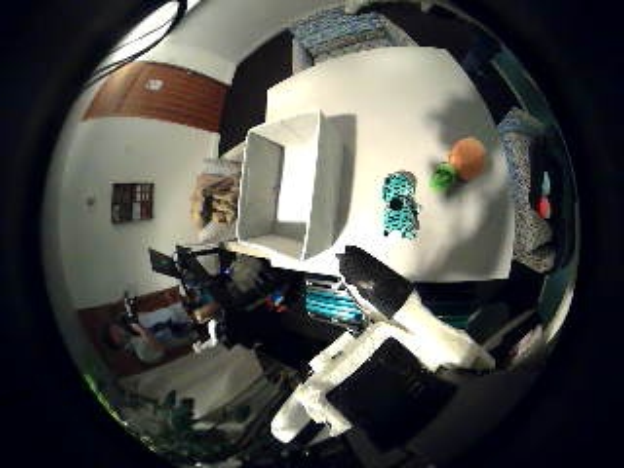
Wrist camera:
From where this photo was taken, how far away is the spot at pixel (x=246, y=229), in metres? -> 0.422 metres
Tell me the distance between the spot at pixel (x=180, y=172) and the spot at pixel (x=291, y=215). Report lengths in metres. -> 2.522 metres
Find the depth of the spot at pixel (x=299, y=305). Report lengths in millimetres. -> 1462 millimetres
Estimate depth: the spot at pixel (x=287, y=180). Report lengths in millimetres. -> 486 millimetres
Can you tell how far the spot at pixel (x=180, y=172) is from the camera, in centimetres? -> 175.6 centimetres
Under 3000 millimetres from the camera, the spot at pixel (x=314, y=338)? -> yes
